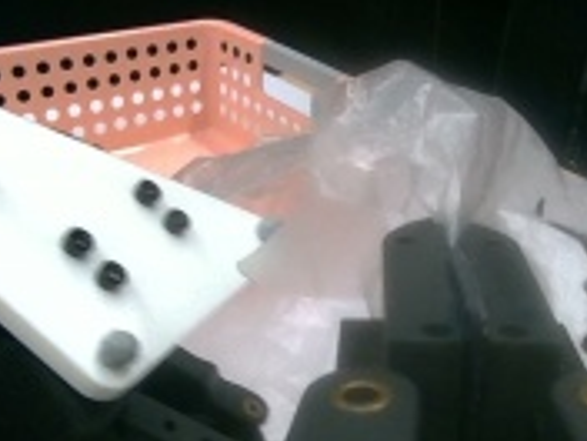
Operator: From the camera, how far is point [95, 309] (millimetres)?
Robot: 115 mm.
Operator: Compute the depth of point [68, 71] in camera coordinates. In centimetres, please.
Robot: 49.8 cm.
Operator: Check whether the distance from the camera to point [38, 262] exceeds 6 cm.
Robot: Yes.
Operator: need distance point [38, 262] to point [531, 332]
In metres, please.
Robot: 0.074 m.
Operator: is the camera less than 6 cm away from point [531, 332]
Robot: No.
